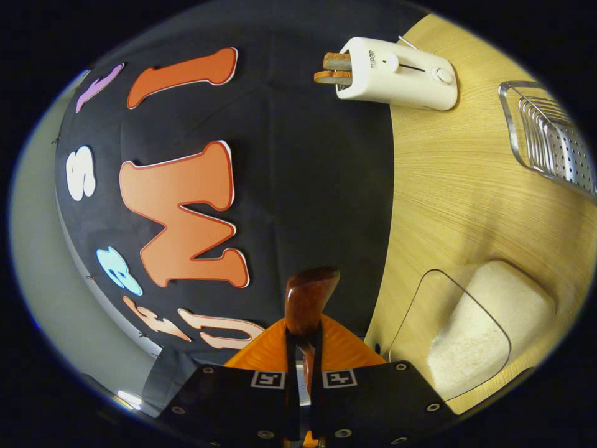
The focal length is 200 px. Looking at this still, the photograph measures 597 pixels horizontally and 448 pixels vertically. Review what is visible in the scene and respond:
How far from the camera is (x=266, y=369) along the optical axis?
66mm

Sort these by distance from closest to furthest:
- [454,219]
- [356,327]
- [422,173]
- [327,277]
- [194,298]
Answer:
[327,277], [454,219], [422,173], [194,298], [356,327]

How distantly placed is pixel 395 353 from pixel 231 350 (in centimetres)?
58.6

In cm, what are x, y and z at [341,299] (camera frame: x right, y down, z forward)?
(12.6, 25.3, 54.1)

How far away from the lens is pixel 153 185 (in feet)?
1.17

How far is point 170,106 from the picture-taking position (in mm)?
307

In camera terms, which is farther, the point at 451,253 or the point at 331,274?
the point at 451,253

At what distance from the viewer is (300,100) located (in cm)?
34.8

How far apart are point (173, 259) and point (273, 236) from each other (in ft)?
0.88

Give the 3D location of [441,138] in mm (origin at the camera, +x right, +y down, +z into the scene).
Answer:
(248, -171, 249)

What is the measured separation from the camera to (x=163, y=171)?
35.0 centimetres

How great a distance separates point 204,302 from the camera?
0.48 metres

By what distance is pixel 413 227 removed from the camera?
0.40 meters

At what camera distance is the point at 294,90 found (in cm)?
33.8

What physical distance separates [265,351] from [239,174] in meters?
0.37

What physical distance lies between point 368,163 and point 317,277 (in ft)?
1.32

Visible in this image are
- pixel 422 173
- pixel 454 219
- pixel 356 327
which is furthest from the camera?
pixel 356 327

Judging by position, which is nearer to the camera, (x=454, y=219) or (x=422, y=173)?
(x=454, y=219)

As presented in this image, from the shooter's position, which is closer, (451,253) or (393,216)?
(451,253)

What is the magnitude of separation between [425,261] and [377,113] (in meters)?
0.40

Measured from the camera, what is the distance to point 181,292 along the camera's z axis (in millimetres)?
464

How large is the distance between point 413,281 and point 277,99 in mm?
556

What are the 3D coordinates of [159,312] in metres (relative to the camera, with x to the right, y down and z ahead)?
(-0.489, 0.346, 0.505)
